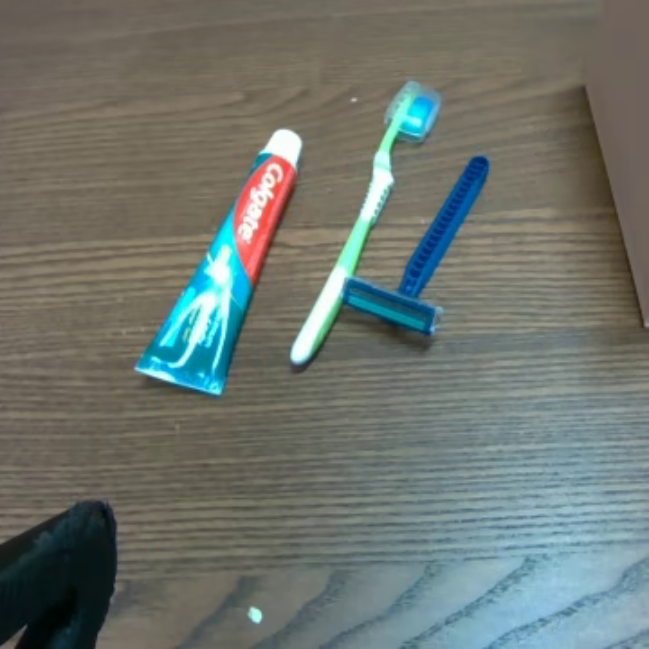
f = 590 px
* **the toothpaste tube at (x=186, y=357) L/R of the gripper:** left
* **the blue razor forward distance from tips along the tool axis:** 0.148 m
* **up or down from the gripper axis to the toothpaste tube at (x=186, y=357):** down
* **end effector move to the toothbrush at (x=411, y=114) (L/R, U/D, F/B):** 0.002 m to the right / 0.035 m up / 0.274 m forward
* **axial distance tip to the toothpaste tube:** 0.133 m
